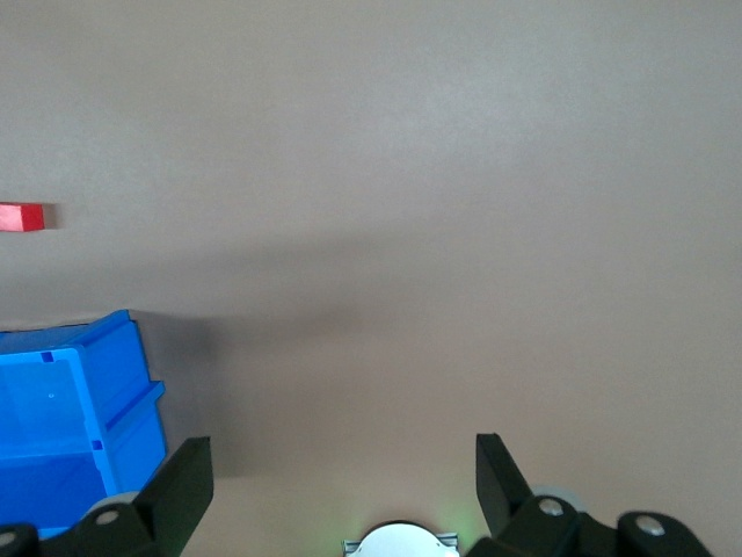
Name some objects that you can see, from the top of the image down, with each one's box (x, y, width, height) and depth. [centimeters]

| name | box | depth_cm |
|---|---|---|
| red block | [0, 203, 45, 29] | 58.7 |
| blue plastic bin | [0, 311, 166, 226] | 69.5 |

